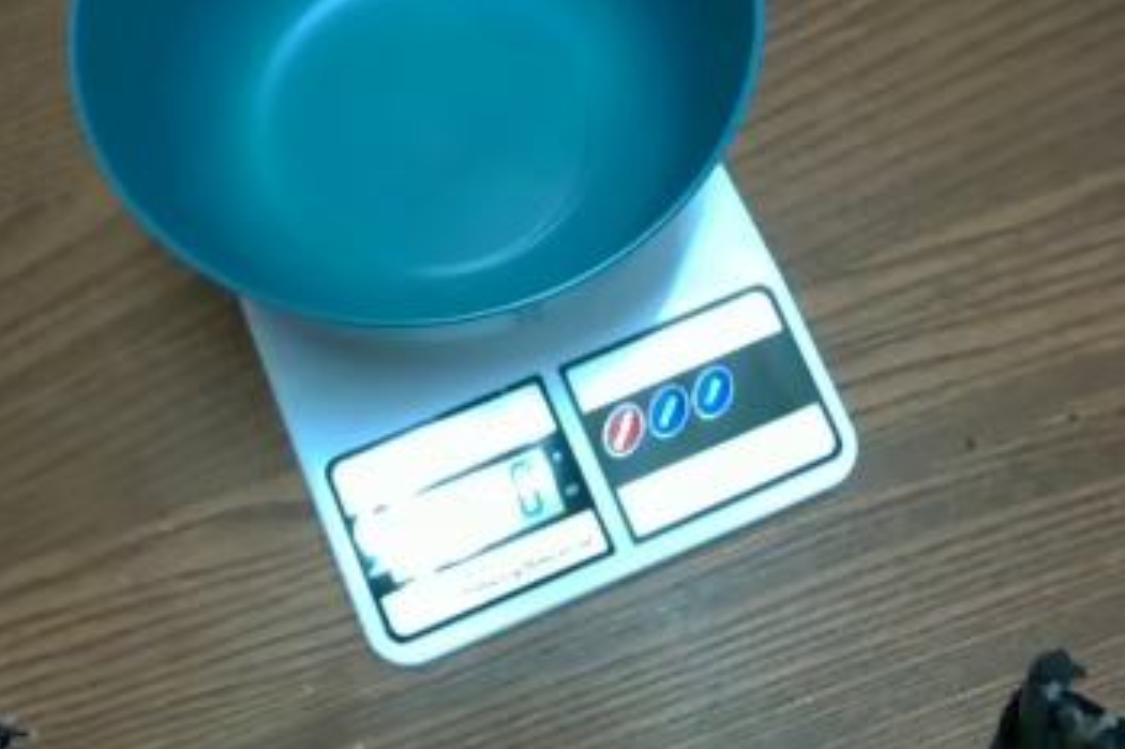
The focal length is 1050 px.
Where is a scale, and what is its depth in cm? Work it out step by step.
Pixel: (541, 445)
Edge pixels: (314, 491), (791, 300)
Apparent size = √((791 − 314)² + (491 − 300)²) = 514 px
Physical size ≈ 15.0 cm
Distance = focal length × physical size ÷ apparent size = 1050 × 15.0 ÷ 514 = 30.6 cm
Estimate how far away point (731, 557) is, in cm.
30.9
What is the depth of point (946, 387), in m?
0.322
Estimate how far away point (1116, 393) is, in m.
0.320
